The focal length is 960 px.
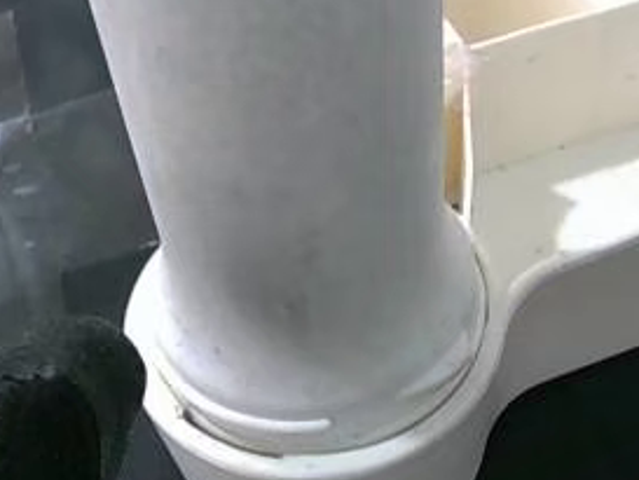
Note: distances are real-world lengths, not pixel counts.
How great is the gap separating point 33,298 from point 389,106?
13.2 cm

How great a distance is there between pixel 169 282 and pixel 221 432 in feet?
0.078

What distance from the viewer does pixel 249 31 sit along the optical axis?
0.317 ft

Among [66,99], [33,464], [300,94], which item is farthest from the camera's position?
[66,99]

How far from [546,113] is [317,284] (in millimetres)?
96

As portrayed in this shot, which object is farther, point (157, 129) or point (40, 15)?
point (40, 15)

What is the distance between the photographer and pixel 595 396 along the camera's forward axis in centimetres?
18.1

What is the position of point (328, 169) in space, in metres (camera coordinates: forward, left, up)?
(0.110, -0.001, 0.008)

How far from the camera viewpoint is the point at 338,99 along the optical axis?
10.4 centimetres

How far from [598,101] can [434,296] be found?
0.088 metres

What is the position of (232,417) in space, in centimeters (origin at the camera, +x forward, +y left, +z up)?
(14.1, 1.3, -2.6)

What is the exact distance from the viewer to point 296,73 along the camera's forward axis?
0.329 ft

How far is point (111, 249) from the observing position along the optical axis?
0.222 meters

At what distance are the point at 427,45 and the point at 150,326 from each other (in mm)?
67

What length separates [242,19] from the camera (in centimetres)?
9.6

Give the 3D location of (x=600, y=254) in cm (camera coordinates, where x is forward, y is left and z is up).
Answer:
(15.2, -4.5, -0.2)

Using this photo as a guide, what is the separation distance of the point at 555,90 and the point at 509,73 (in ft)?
0.041

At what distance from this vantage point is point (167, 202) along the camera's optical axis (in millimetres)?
122

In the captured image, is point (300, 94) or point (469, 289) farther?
point (469, 289)

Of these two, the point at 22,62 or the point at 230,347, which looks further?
the point at 22,62

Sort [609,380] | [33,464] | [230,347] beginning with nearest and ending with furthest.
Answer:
[33,464] < [230,347] < [609,380]

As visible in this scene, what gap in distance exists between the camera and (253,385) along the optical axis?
0.138 meters

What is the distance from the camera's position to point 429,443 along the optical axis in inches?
5.43
